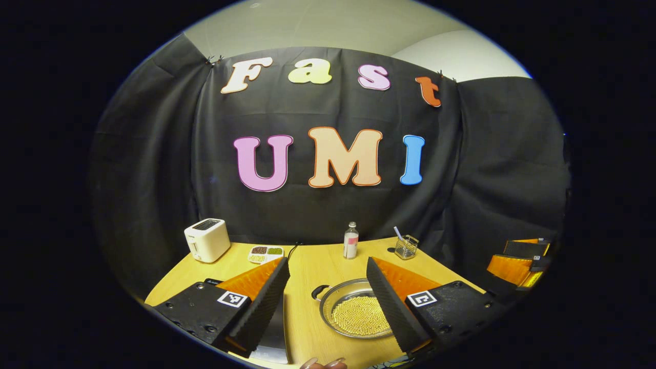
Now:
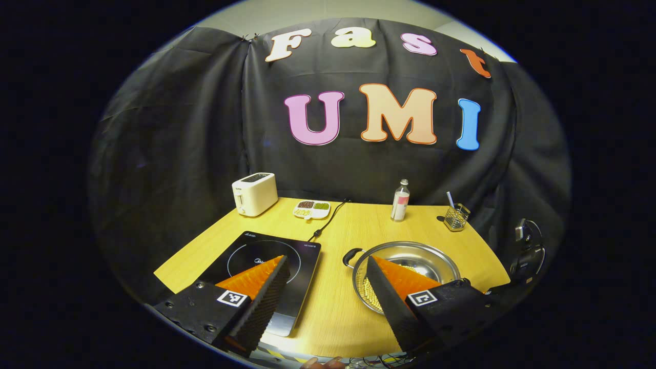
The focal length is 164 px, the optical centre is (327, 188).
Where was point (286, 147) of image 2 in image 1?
[234, 192]
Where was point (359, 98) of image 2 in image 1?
[307, 143]
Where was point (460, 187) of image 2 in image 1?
[406, 219]
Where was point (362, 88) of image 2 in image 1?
[311, 132]
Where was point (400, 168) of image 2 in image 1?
[347, 210]
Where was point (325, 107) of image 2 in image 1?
[273, 152]
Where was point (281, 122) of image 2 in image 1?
[230, 164]
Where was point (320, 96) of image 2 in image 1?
[269, 140]
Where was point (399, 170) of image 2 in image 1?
[347, 211]
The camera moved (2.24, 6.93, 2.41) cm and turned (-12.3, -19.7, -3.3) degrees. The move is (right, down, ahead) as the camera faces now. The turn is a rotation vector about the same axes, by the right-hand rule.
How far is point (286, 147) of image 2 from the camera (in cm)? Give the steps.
Match in image 1: (234, 192)
Lens distortion: too large to triangulate
Depth by eye ≈ 79.5 cm
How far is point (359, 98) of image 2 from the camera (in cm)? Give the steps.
Match in image 1: (307, 143)
Lens distortion: too large to triangulate
Depth by eye ≈ 60.6 cm
